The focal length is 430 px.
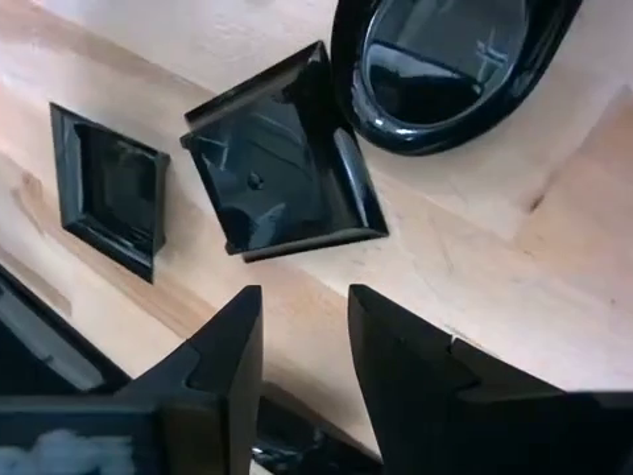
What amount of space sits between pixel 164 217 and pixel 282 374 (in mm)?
86

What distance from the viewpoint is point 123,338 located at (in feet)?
0.78

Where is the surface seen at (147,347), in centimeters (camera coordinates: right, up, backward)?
(-9.5, -6.1, -23.1)

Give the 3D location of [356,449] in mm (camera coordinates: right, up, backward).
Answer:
(16, -88, -182)

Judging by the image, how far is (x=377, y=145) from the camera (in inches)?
4.76

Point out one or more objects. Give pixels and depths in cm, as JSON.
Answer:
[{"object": "square plate", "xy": [282, 164], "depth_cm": 13.8}]

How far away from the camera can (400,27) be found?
106 mm

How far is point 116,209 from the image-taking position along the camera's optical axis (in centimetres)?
17.9

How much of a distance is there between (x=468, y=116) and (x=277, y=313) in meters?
0.10

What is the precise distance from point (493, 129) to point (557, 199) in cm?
2.3

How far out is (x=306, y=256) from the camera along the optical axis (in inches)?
6.12

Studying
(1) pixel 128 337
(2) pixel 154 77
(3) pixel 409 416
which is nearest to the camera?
(3) pixel 409 416

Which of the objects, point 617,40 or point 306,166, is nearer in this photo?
point 617,40

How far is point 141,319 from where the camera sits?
0.731 feet

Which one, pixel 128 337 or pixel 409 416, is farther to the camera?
pixel 128 337

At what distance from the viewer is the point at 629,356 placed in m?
0.12

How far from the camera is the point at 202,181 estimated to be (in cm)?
15.4

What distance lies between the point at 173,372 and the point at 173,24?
0.13 metres
